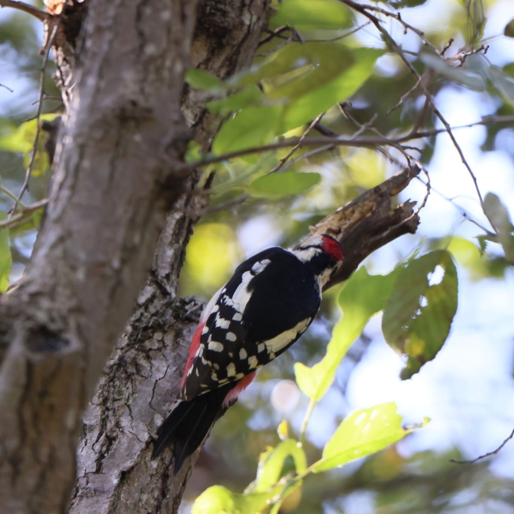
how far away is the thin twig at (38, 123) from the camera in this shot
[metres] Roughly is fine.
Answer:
0.53 metres.
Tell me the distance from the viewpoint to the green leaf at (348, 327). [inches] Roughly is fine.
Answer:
23 inches.
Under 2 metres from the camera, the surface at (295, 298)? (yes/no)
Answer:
Yes.
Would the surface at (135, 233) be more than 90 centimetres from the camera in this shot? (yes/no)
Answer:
No.
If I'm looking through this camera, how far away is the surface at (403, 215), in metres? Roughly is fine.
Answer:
0.77 metres.
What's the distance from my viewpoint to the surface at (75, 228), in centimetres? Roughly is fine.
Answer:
42 centimetres.
